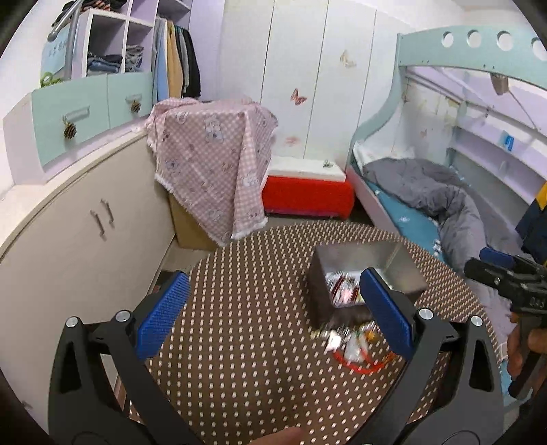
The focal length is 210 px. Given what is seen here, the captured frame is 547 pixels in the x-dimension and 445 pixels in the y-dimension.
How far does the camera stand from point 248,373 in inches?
6.83

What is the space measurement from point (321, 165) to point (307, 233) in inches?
50.24

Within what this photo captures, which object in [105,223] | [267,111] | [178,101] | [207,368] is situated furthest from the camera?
[267,111]

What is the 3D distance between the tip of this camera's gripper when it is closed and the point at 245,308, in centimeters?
14.7

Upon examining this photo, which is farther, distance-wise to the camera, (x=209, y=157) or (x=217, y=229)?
(x=217, y=229)

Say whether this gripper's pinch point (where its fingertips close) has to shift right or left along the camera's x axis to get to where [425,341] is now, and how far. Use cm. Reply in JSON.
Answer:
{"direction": "right", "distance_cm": 5.1}

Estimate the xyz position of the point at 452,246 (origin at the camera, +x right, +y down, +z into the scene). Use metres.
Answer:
(0.781, 0.151, 0.678)

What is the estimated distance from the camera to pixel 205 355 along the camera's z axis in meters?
0.183

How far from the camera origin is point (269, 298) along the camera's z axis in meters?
0.261

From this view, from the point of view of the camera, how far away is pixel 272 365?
185 millimetres

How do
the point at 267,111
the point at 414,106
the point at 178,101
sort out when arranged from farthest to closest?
the point at 414,106 > the point at 267,111 > the point at 178,101

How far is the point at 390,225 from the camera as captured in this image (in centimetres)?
100.0

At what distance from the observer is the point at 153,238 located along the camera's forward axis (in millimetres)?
931

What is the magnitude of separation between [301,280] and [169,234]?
41.83 inches

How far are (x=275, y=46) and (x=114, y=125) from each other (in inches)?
46.86

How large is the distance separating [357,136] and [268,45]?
0.981 metres

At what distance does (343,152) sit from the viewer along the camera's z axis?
64.19 inches

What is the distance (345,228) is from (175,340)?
13.71 inches

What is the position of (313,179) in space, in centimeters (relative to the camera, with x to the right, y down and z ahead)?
(26.6, -22.6, 143.2)

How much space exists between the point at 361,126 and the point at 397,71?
1.963 ft

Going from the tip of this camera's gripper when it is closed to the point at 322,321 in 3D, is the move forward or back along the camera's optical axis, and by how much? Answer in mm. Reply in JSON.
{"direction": "forward", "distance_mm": 80}

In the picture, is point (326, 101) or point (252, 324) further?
point (326, 101)

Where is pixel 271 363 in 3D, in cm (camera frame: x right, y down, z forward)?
(-0.3, 16.3, 18.7)

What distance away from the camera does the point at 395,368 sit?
172 millimetres

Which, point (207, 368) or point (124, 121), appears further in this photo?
point (124, 121)

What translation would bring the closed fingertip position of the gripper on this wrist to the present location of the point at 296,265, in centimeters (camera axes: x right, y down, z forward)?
(3.4, 4.7, 18.3)

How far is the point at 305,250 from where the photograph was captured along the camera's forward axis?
34.5cm
